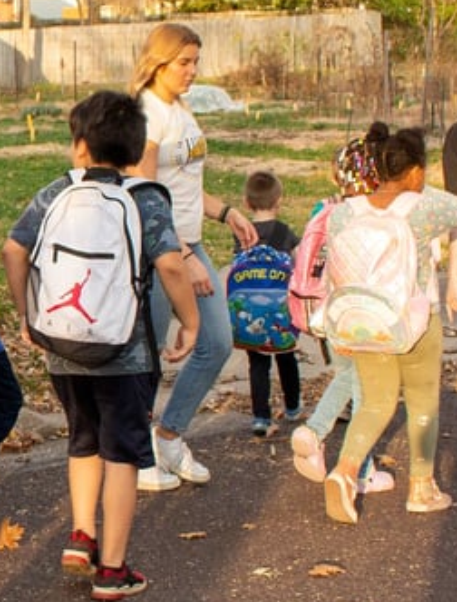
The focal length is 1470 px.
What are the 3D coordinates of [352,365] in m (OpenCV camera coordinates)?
(0.54, 0.28, 6.34)

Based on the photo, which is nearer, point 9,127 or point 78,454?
point 78,454

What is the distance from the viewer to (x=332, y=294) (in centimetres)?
587

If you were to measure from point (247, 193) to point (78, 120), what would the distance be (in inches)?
88.1

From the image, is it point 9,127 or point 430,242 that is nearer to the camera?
point 430,242

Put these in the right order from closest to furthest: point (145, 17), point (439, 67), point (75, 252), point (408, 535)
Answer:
1. point (75, 252)
2. point (408, 535)
3. point (439, 67)
4. point (145, 17)

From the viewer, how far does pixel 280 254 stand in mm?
7027

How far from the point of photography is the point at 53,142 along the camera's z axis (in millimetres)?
24285

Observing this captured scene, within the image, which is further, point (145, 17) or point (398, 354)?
point (145, 17)

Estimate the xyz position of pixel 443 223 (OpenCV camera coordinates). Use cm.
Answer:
(84, -30, 576)

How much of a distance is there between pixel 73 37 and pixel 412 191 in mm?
41721

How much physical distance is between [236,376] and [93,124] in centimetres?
364

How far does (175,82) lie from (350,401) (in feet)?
7.14

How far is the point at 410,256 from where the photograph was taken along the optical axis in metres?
5.73

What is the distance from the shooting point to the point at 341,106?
100 ft

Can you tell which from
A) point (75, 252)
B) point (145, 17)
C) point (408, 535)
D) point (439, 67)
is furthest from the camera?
point (145, 17)

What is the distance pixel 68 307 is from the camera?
15.8 ft

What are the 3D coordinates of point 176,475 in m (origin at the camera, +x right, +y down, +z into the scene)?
(-0.23, 0.76, 6.43)

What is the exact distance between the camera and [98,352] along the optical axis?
4854mm

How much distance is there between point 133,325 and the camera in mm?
4930

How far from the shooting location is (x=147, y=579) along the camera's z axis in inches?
208

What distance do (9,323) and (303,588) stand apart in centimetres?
473

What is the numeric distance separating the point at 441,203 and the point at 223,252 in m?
6.39
